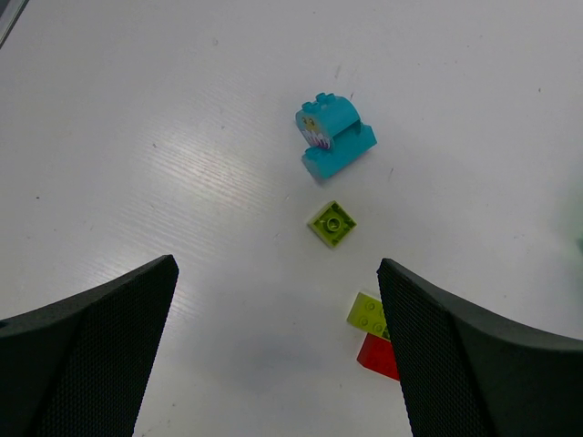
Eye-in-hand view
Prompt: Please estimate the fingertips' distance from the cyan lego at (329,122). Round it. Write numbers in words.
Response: seven inches

